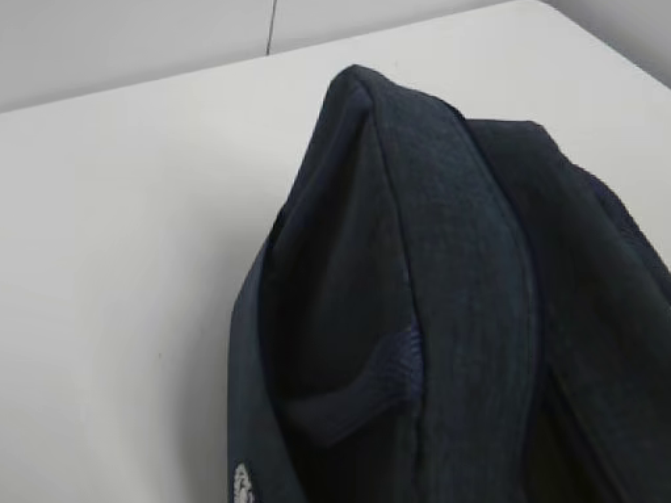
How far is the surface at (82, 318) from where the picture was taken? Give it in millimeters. roughly 371mm
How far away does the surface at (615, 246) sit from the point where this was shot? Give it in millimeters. roughly 213mm
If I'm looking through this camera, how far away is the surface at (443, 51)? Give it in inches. roughly 25.5in
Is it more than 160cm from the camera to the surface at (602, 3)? no
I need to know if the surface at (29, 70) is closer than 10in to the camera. no
